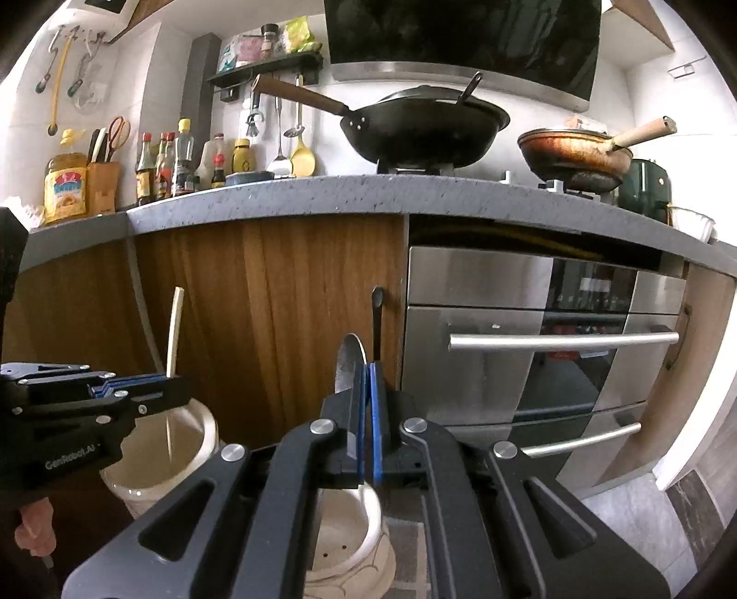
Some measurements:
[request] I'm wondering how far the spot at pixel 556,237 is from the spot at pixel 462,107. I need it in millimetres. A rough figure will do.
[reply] 281 mm
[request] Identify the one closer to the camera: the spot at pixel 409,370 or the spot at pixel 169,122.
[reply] The spot at pixel 409,370
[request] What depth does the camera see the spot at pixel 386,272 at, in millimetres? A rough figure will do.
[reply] 353 mm
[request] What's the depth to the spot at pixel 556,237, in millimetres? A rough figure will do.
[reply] 393 mm
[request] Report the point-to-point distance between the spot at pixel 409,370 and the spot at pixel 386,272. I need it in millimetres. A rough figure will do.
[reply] 146 mm
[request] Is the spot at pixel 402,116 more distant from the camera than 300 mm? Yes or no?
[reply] Yes
